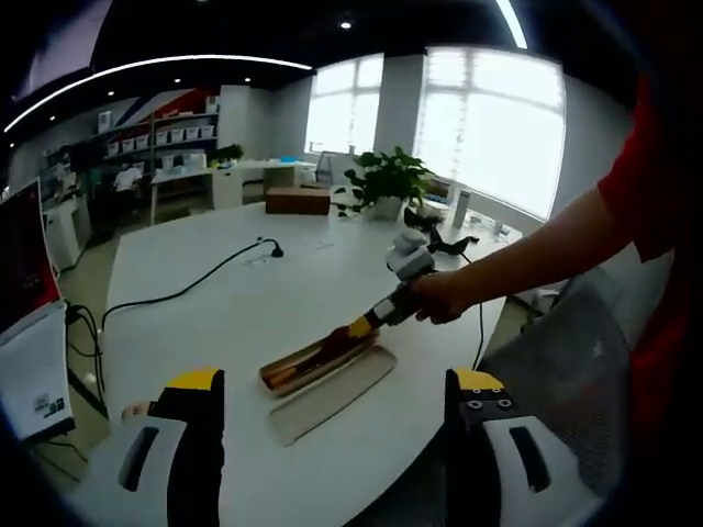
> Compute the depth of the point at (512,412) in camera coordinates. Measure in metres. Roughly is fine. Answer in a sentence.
From the viewpoint of this photo, the point at (512,412) is 0.06 metres away.
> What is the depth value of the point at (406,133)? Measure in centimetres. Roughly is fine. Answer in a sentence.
In this image, the depth of the point at (406,133) is roughly 253 centimetres.
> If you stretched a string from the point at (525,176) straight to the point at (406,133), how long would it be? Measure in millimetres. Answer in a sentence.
The 3D distance between the point at (525,176) and the point at (406,133) comes to 1546 millimetres.
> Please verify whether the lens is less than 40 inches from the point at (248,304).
Yes.
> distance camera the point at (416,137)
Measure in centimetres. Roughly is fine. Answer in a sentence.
The estimated depth of the point at (416,137) from the camera is 246 centimetres.
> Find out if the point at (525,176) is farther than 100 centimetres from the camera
Yes.
